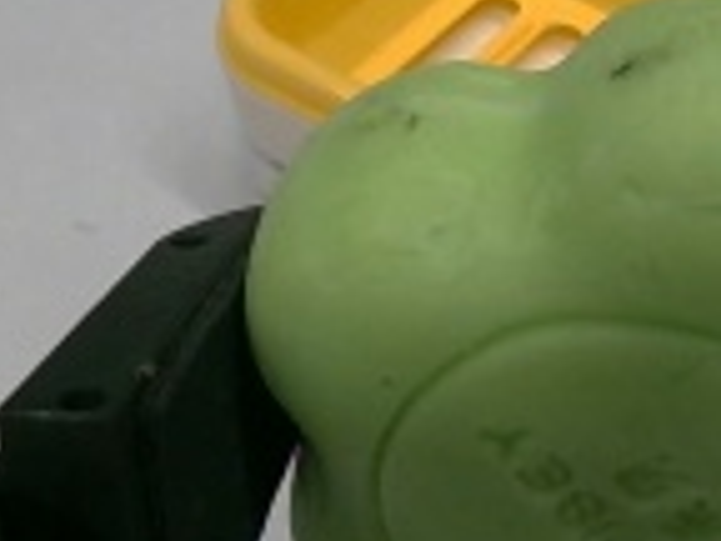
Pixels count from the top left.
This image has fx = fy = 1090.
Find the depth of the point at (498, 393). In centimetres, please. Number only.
7.0
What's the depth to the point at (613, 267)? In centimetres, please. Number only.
6.4
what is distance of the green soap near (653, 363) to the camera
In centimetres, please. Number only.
6.6
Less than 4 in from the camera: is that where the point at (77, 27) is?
No
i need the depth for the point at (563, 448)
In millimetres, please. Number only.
71
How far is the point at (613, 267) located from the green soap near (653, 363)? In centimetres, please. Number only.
0.7
